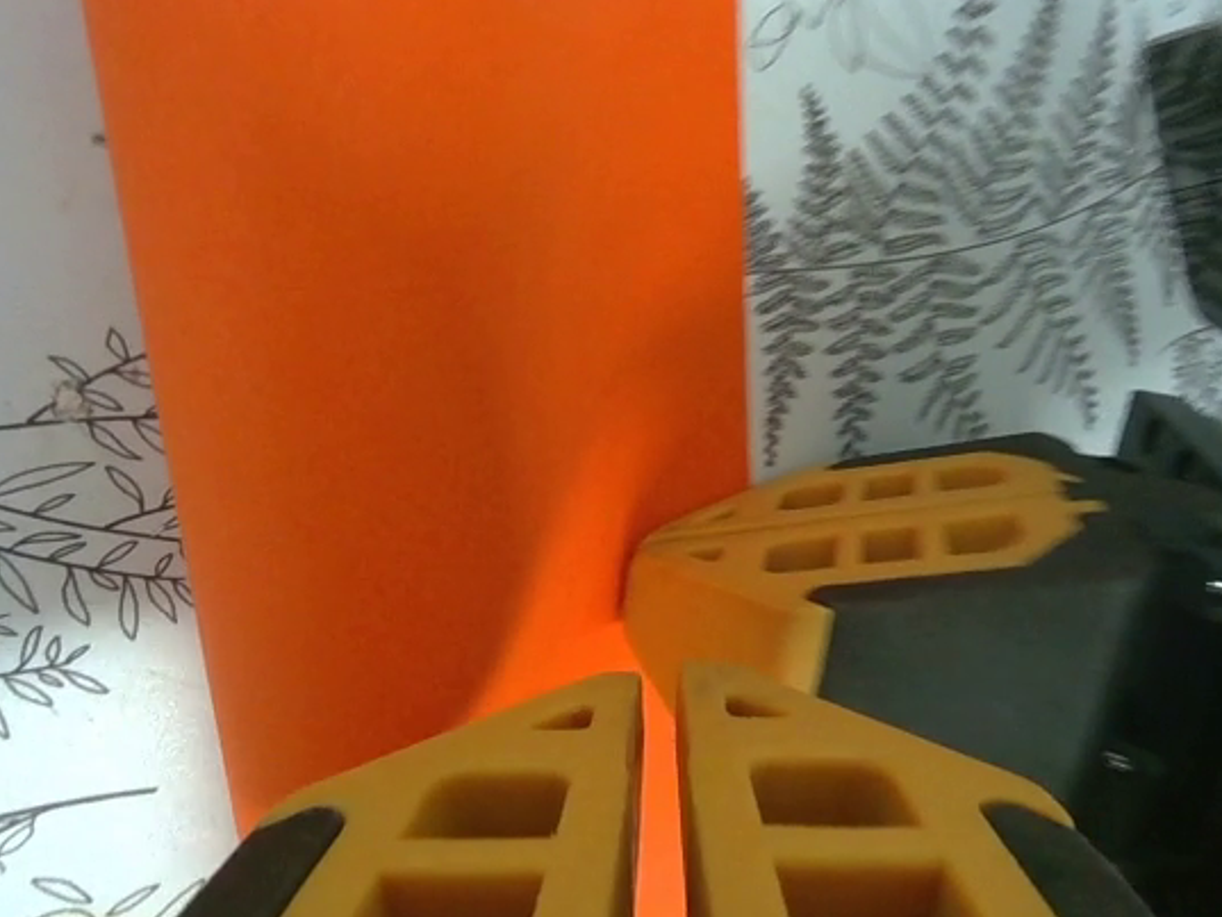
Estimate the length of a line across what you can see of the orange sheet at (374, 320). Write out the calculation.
True size ≈ 8.2 cm
Edge pixels: (146, 325), (740, 314)
Size in the image = √((740 - 146)² + (325 - 314)²) = 594 px
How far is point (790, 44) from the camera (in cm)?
13.7
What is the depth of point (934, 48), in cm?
15.3
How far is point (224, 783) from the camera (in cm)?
11.3
